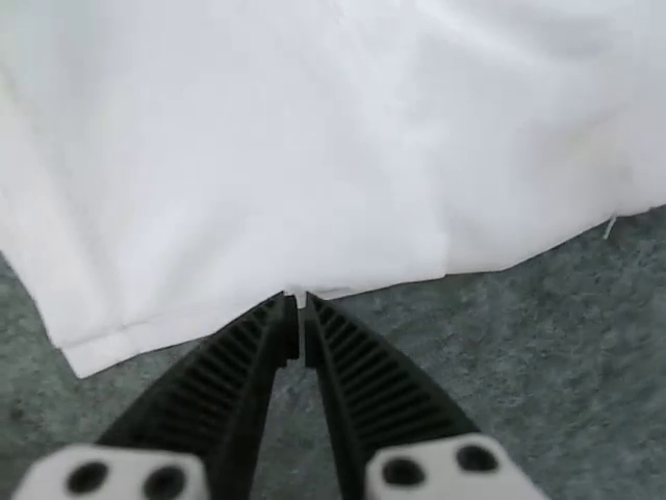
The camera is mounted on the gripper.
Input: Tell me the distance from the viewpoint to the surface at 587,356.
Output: 0.159 m
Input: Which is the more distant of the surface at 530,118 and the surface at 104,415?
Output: the surface at 104,415
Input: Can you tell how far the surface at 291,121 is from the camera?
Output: 0.124 m
